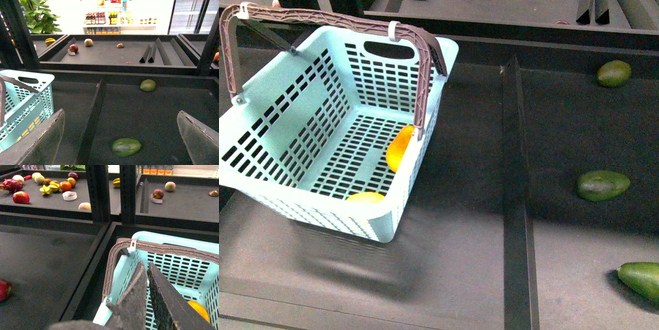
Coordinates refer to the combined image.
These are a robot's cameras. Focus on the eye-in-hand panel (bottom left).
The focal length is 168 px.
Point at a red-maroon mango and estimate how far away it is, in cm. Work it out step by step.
Pixel: (1, 289)
Edge pixels: (3, 279), (3, 300)
Apparent span = 300 - 279 = 21 px
True span ≈ 6.5 cm
Distance = focal length × true span / apparent span = 168 × 6.5 / 21 = 52.0 cm
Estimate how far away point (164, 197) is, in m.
1.278
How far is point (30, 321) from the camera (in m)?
0.479
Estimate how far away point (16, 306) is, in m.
0.518
